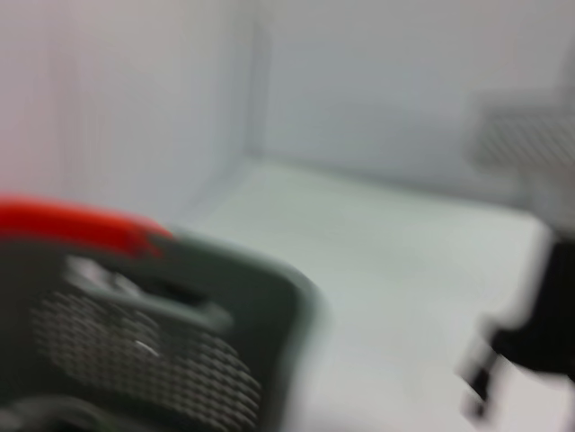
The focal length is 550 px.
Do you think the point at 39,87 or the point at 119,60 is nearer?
the point at 39,87

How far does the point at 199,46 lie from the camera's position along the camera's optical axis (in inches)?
25.20

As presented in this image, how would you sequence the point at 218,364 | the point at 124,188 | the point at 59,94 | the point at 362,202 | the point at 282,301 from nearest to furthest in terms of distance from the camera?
the point at 282,301 → the point at 218,364 → the point at 59,94 → the point at 124,188 → the point at 362,202

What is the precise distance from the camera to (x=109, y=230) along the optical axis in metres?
0.352

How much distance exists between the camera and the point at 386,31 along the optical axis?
2.332 ft

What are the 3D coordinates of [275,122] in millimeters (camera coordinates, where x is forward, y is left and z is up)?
(821, 9, 145)

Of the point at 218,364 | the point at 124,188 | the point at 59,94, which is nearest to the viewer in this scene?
the point at 218,364

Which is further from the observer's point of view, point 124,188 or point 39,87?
point 124,188

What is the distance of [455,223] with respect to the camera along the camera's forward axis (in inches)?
29.11

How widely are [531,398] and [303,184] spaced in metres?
0.423

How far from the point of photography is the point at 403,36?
709 millimetres

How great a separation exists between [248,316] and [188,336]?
5.7 centimetres

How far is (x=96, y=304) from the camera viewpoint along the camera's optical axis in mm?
384

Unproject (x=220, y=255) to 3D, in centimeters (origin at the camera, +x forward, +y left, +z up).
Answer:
(33.0, 3.7, -2.1)

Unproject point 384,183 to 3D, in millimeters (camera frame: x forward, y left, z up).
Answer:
(828, -157, 55)

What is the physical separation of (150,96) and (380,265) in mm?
322

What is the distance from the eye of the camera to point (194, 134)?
0.677 metres

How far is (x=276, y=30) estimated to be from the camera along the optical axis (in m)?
0.744

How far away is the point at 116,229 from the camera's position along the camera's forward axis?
350 mm

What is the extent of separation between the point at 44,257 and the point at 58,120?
0.138m

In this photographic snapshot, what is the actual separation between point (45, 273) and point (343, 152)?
52.6 cm

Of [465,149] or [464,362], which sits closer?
[464,362]

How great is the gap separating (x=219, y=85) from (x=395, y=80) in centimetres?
23.7
